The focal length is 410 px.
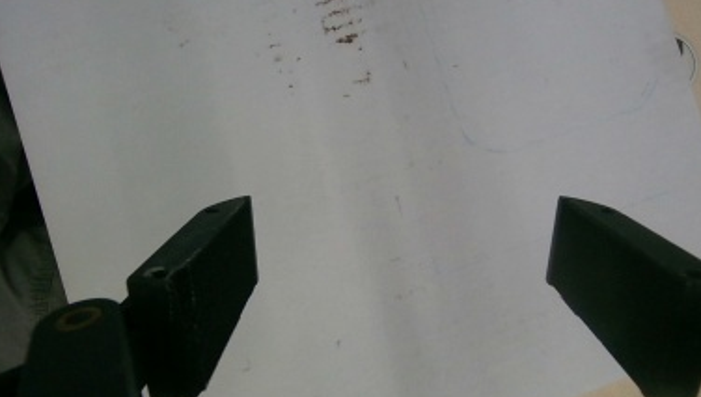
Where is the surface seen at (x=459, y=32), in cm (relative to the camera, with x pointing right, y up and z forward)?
(8.5, 12.9, 31.1)

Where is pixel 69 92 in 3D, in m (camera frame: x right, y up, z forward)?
(-0.196, 0.075, 0.289)

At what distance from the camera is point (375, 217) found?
0.978ft

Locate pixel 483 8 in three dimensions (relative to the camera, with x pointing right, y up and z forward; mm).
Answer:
(105, 150, 314)

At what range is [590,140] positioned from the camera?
31.4cm

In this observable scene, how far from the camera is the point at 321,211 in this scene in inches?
11.64

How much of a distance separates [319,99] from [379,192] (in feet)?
0.268

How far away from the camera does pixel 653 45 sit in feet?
1.060

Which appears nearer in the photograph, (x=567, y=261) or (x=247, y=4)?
(x=567, y=261)

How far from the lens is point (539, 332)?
0.991 feet

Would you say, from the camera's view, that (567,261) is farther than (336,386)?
No

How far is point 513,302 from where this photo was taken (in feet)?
0.991

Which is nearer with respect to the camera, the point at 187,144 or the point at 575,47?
the point at 187,144

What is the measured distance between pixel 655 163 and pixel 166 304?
376 mm

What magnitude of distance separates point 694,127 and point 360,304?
0.309 m

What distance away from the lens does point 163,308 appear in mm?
68

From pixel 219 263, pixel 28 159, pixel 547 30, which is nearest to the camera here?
pixel 219 263

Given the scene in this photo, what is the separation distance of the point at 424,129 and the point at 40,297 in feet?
1.251

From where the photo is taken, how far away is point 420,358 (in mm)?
295

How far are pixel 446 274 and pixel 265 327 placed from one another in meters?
0.136

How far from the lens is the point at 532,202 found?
0.308 m

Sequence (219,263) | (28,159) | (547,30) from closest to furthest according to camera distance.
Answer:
(219,263) → (28,159) → (547,30)

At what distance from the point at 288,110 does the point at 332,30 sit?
70mm
